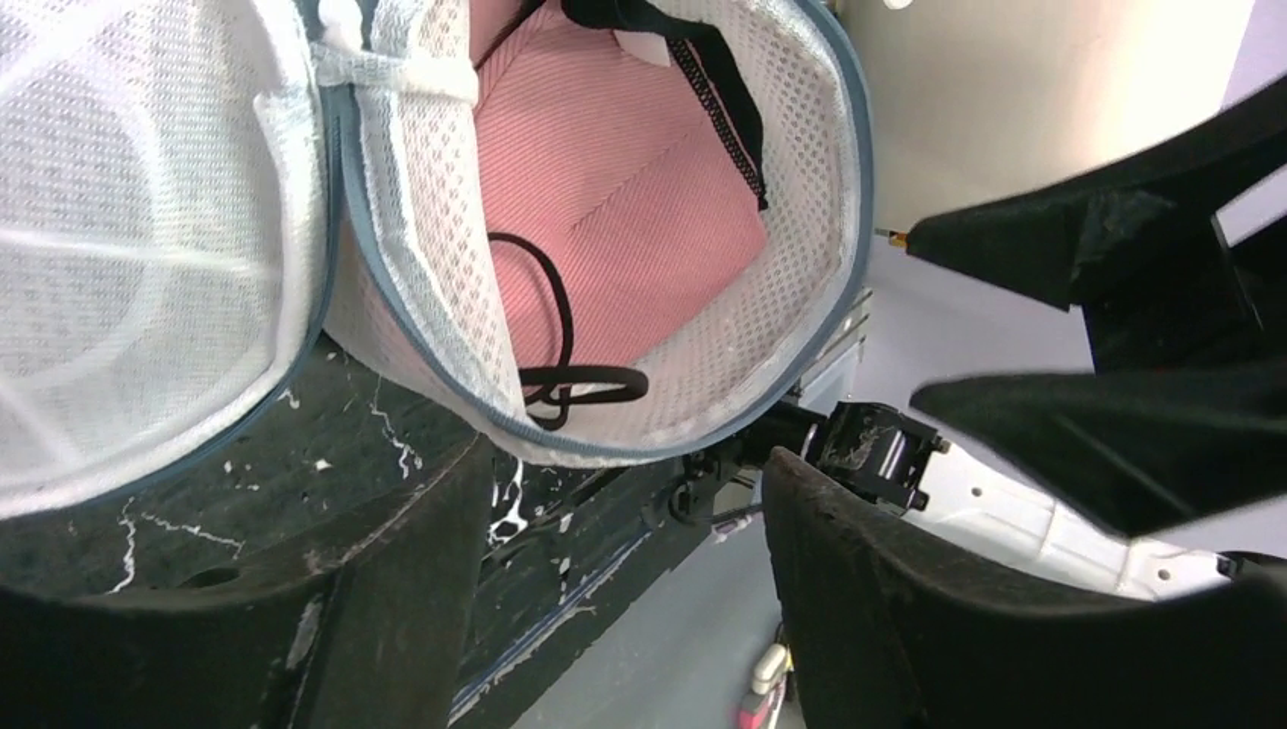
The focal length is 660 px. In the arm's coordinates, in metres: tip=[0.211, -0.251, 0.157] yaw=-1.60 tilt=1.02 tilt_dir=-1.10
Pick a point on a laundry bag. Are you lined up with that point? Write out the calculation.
Laundry bag: pixel (163, 160)
Going straight down, the gripper lands at: (537, 419)
Offset right in the picture: about -0.047 m
Offset up in the picture: about 0.064 m
Picture right, in the arm's axes = (cos(yaw), sin(yaw)) = (cos(-1.60), sin(-1.60)) = (-0.029, -1.000)
Picture up, in the arm's axes = (-sin(yaw), cos(yaw)) = (1.000, -0.029)
Move = offset right * picture right + offset up * picture up = -0.047 * (-0.029, -1.000) + 0.064 * (1.000, -0.029) = (0.065, 0.045) m
Target = tip + move = (0.211, -0.251) + (0.065, 0.045) = (0.276, -0.206) m
Distance to move = sqrt(0.065^2 + 0.045^2) = 0.079 m
Lined up (within 0.02 m)? 0.079 >= 0.02, so no
